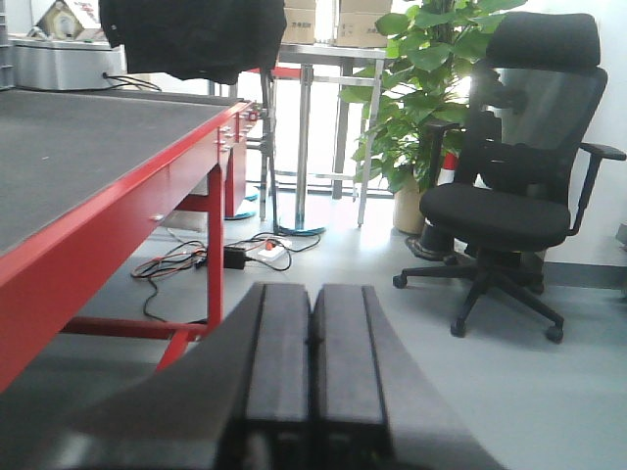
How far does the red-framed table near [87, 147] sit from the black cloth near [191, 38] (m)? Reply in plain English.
From the black cloth near [191, 38] to the red-framed table near [87, 147] it is 0.776 m.
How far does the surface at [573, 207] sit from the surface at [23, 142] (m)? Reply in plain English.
From the surface at [23, 142] to the surface at [573, 207] it is 2.084 m.
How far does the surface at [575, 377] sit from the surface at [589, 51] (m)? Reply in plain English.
From the surface at [589, 51] to the surface at [575, 377] it is 1.187 m.
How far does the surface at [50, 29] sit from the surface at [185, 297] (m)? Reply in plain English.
From the surface at [185, 297] to the surface at [50, 29] it is 1.360 m.
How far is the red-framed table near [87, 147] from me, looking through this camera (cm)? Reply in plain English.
Along the camera's viewing axis, the red-framed table near [87, 147] is 84.1 cm out.
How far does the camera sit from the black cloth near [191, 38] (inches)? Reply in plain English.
Measured from the camera, the black cloth near [191, 38] is 58.7 in away.
